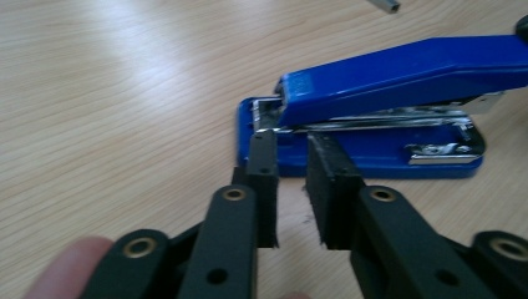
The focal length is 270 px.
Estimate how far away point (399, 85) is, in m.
0.115
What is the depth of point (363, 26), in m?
0.244
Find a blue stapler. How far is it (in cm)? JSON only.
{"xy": [391, 99], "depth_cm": 12.0}
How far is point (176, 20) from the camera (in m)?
0.228
